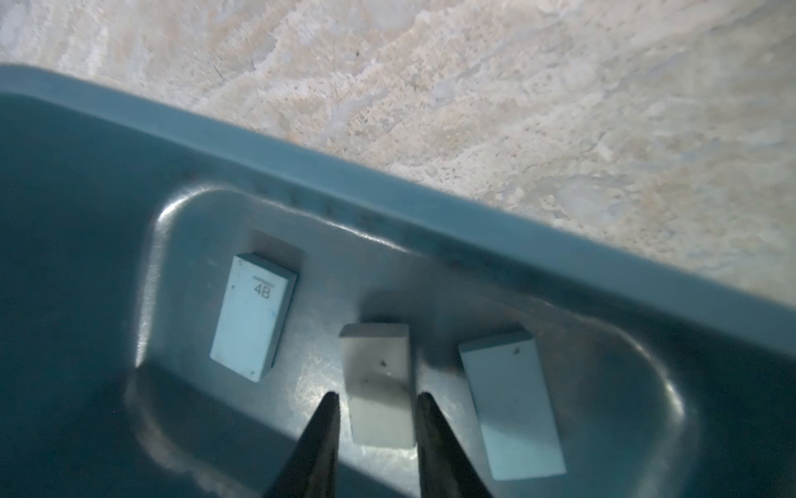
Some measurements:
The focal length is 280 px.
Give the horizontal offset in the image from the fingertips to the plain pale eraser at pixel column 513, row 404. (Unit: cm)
That's 4.4 cm right.
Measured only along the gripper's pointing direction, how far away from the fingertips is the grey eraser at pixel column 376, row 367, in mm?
Roughly 11 mm ahead of the tips.
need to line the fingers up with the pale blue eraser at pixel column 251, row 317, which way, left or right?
The pale blue eraser at pixel column 251, row 317? left.
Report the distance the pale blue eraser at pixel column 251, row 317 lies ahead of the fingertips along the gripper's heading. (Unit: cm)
Something like 2.5 cm.
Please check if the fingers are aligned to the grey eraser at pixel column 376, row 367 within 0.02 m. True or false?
true
